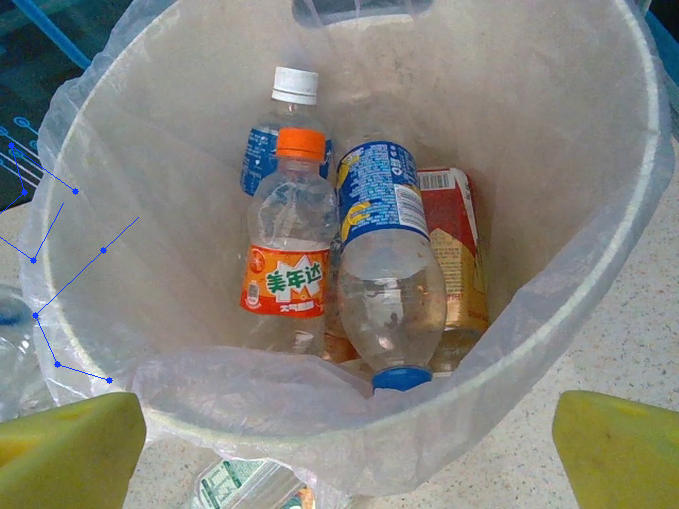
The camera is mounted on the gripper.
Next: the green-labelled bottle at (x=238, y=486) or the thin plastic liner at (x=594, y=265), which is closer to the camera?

The thin plastic liner.

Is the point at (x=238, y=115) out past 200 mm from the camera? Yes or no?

Yes.

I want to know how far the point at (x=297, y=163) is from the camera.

~255 mm.

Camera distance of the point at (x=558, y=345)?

~117 mm.

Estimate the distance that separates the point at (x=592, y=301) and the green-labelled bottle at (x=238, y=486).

~336 mm.

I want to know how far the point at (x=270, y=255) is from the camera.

~249 mm.

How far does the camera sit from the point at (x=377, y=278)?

~237 mm.

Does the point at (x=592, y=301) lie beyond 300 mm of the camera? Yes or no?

No.

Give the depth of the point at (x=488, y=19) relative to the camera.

~225 mm.

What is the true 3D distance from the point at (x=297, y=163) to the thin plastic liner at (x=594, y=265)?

~180 mm.

